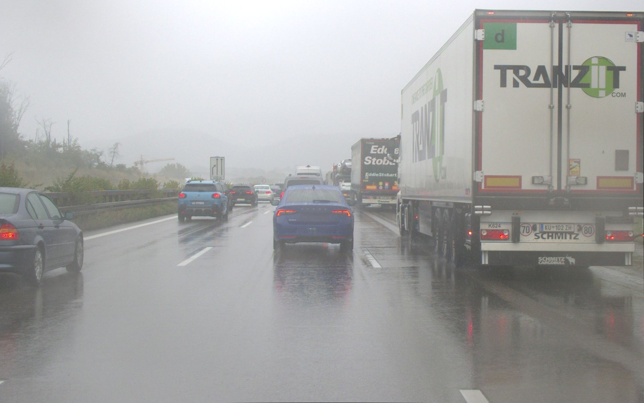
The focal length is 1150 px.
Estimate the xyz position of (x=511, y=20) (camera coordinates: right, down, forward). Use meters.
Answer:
(2.83, -2.58, 16.92)

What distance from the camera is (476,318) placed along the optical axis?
16.9 meters

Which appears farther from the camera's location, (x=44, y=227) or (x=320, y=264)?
(x=320, y=264)

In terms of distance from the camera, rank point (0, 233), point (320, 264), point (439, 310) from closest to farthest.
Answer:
1. point (0, 233)
2. point (439, 310)
3. point (320, 264)

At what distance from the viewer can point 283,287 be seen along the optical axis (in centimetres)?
2409

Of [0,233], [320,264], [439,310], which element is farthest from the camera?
[320,264]

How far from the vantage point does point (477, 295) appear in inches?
666

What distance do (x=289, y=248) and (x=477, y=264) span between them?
25.3 feet

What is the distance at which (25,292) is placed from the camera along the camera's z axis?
50.6ft

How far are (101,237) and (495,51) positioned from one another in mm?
16183

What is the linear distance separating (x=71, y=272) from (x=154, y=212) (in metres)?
30.6

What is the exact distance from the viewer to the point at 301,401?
314 inches

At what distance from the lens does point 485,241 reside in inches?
671

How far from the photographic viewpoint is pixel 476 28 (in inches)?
716

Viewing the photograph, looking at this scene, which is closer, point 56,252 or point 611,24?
point 56,252

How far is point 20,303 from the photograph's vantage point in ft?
49.7

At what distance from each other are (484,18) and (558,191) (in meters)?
2.78

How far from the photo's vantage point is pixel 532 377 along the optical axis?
17.0 m

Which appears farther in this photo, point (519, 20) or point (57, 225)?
point (519, 20)

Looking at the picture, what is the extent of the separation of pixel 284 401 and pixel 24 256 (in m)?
8.14

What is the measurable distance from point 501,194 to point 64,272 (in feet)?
20.9

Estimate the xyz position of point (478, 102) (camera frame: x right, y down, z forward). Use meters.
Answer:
(2.34, -1.39, 16.97)

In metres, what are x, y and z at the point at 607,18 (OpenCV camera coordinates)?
(4.23, -2.60, 16.91)
